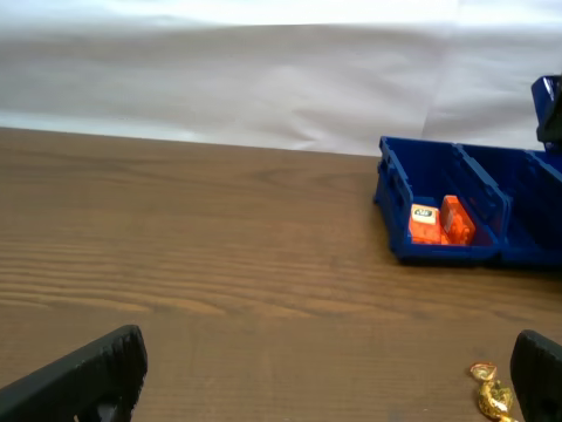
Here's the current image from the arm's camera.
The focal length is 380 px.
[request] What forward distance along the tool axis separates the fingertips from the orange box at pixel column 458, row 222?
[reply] 284 mm
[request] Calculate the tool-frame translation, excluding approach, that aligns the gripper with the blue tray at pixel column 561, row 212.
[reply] Right 245 mm, then down 112 mm
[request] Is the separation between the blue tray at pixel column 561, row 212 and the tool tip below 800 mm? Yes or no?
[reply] Yes
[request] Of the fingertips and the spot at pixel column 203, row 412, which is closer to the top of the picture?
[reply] The fingertips
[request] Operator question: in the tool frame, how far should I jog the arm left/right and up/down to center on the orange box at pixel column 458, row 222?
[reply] Right 124 mm, then down 111 mm
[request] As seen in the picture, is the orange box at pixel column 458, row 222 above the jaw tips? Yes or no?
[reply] Yes
